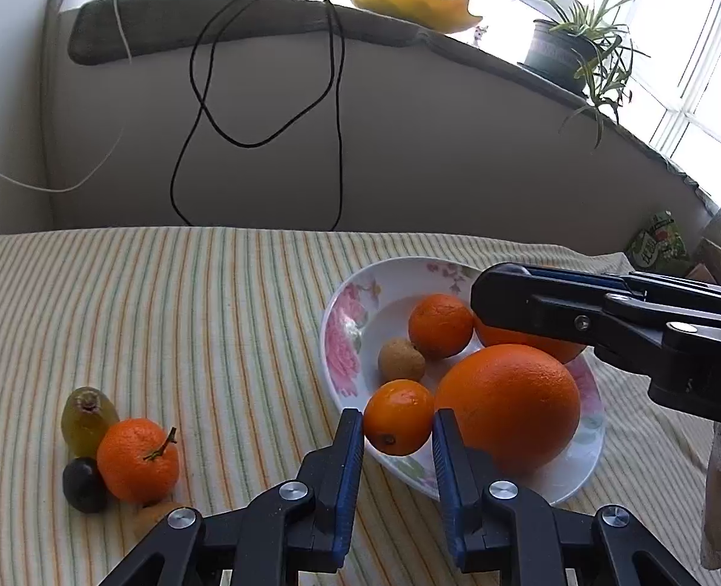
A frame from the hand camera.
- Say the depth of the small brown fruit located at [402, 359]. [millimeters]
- Estimated at 191 millimeters.
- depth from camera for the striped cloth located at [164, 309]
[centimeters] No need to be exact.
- 21 centimeters from the camera.
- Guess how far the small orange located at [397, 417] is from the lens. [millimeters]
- 111 millimeters or so.
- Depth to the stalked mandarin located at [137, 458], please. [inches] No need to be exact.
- Looks like 5 inches.
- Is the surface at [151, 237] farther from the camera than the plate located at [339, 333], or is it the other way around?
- That would be the surface at [151, 237].
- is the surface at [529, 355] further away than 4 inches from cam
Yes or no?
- Yes.
